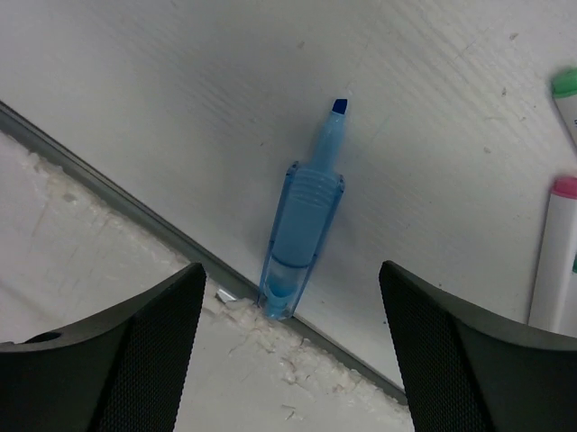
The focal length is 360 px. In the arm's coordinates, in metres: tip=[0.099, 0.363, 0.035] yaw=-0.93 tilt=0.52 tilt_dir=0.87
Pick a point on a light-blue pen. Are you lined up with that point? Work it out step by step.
Light-blue pen: pixel (313, 189)
Spot straight below the gripper: (297, 247)
Gap right in the picture: about 0.007 m
Gap up in the picture: about 0.028 m
Picture right, in the arm's axes = (cos(yaw), sin(yaw)) = (cos(-0.93), sin(-0.93)) = (0.598, -0.802)
Picture up, in the arm's axes = (-sin(yaw), cos(yaw)) = (0.802, 0.598)
Move = gap right * picture right + gap up * picture up = 0.007 * (0.598, -0.802) + 0.028 * (0.802, 0.598) = (0.027, 0.011) m
New position = tip + move = (0.099, 0.363) + (0.027, 0.011) = (0.126, 0.374) m
Distance to move = sqrt(0.027^2 + 0.011^2) = 0.029 m
Lined up (within 0.02 m)? 0.029 >= 0.02, so no
